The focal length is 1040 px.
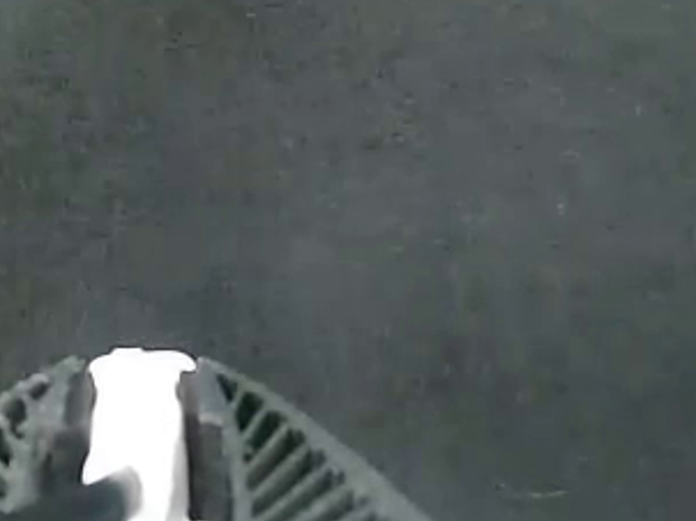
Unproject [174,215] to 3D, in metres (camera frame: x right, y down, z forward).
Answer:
(-0.040, -0.010, 0.241)

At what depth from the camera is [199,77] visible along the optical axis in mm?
254

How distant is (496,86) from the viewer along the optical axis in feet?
0.865

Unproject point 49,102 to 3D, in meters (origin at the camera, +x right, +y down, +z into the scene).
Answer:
(-0.072, -0.038, 0.246)

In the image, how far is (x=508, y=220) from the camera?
0.252 metres

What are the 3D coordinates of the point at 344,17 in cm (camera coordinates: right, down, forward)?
(-0.1, -6.1, 26.5)

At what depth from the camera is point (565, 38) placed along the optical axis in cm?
27.0

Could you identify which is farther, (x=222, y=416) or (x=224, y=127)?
(x=224, y=127)

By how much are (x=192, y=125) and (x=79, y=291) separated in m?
0.050

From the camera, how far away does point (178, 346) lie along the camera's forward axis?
0.754 feet

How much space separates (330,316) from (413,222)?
3.1 cm

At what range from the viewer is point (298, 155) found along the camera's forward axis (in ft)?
0.822

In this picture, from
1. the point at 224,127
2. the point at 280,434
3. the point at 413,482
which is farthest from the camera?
the point at 224,127

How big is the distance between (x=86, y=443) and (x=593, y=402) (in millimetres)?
149

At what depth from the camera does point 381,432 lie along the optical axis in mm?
231

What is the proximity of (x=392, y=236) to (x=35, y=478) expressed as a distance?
15.1cm

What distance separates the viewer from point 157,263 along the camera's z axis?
0.236 m

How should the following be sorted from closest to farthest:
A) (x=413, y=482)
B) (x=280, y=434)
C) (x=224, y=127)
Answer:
1. (x=280, y=434)
2. (x=413, y=482)
3. (x=224, y=127)

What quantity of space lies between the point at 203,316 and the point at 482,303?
6.3 centimetres

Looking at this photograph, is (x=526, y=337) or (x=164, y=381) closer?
(x=164, y=381)

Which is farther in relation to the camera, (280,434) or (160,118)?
(160,118)

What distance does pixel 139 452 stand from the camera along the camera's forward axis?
11.8 cm

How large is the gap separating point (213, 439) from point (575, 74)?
181 mm
